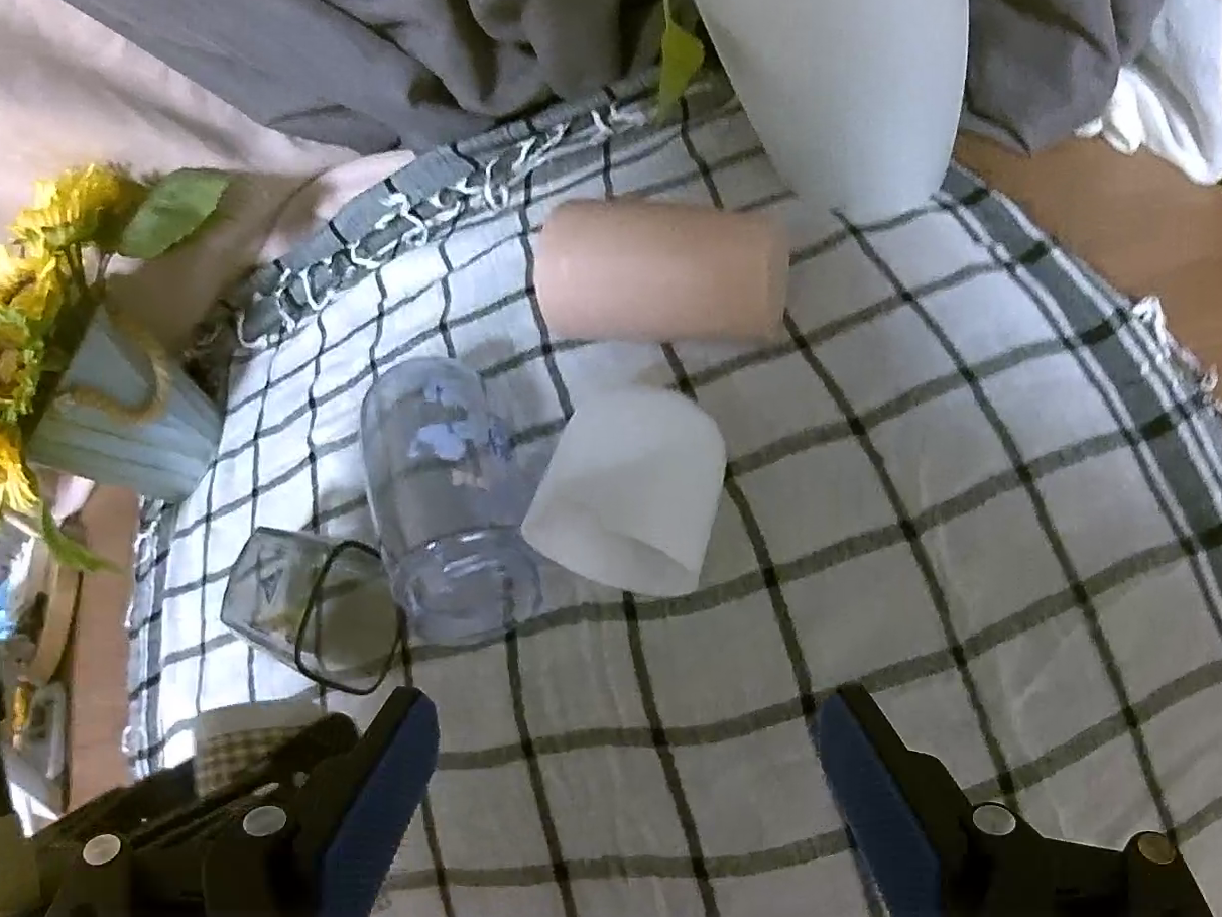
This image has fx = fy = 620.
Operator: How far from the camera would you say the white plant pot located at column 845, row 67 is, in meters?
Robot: approx. 0.202 m
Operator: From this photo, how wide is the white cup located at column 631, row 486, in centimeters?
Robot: approx. 6.1 cm
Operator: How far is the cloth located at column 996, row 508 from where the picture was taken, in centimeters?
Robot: approx. 21.5 cm
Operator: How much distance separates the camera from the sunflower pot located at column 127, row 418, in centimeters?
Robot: approx. 33.9 cm
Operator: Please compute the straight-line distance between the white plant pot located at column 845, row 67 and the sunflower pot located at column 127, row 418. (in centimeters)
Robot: approx. 49.1 cm
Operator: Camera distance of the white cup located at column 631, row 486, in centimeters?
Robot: approx. 20.6 cm
